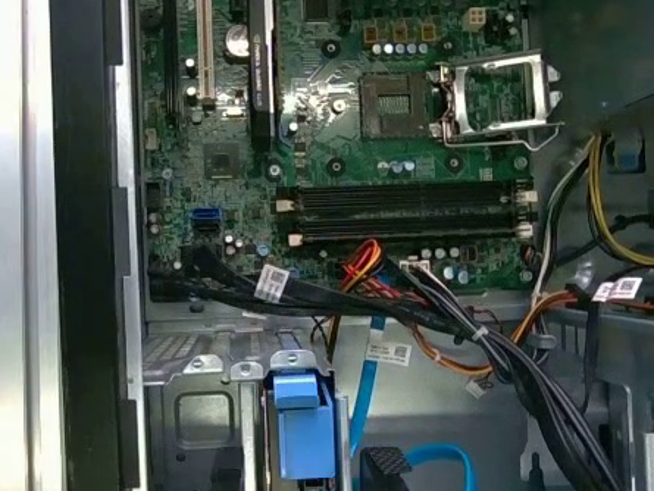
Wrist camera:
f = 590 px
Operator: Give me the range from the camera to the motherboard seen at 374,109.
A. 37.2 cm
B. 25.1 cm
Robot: A
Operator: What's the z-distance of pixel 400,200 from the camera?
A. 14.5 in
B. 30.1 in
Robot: A
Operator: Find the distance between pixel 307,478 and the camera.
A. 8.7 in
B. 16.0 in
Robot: A
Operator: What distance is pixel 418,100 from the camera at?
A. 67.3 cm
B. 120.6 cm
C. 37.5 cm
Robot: C
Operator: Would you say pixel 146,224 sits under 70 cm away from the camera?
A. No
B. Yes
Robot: B
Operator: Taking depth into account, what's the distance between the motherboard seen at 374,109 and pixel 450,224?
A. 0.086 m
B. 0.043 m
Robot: A
